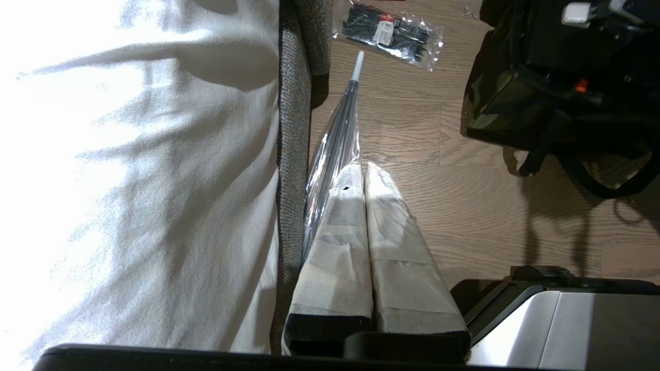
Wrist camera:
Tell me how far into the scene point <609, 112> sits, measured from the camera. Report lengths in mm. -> 484 millimetres
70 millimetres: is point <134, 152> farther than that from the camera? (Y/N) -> Y
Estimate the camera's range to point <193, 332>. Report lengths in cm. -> 19.2 centimetres
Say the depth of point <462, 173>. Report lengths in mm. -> 657 millimetres
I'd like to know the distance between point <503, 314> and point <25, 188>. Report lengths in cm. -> 47.7 centimetres
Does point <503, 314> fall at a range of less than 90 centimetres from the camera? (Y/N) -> Y
